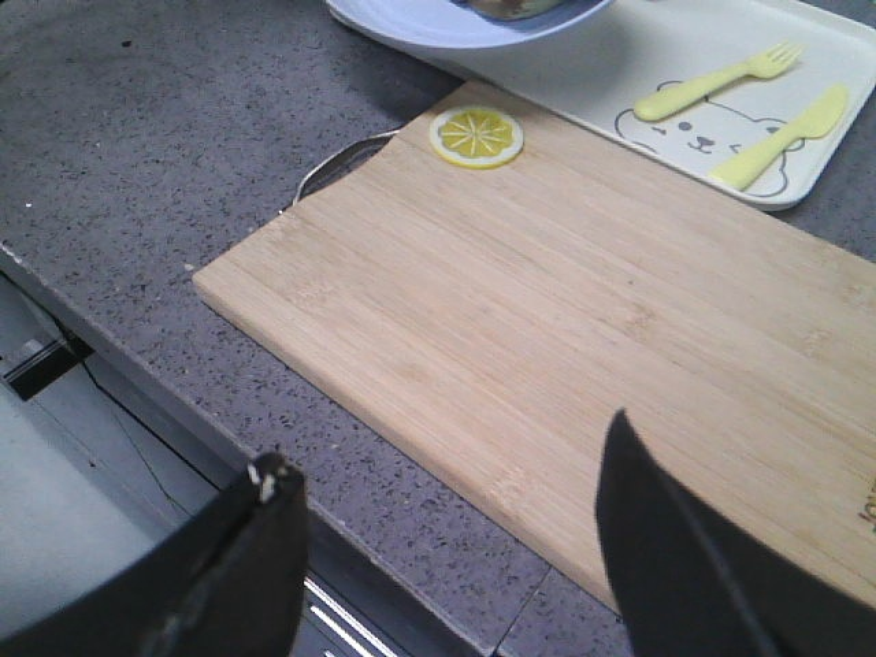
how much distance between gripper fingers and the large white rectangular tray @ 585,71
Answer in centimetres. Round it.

Looks like 44 cm.

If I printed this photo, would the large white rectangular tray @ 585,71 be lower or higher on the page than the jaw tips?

In the photo, the large white rectangular tray @ 585,71 appears higher than the jaw tips.

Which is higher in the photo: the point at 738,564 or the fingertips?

In the photo, the fingertips appear higher than the point at 738,564.

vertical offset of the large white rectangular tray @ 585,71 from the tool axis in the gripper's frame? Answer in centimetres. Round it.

Go 6 cm up.

